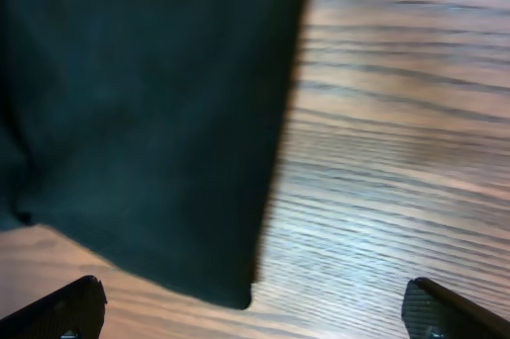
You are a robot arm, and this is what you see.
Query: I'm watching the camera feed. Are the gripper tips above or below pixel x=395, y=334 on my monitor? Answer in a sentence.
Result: The gripper tips appear above pixel x=395, y=334 in the image.
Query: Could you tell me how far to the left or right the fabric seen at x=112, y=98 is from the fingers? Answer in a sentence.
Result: My estimate is 0.072 meters left.
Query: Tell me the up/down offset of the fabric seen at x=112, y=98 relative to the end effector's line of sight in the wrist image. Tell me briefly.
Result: 0.040 meters up in the wrist view.
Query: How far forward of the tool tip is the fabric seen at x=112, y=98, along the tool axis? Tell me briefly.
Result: Roughly 0.091 meters ahead of the tips.
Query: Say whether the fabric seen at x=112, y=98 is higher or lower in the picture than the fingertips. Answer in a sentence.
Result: The fabric seen at x=112, y=98 is higher in the picture.
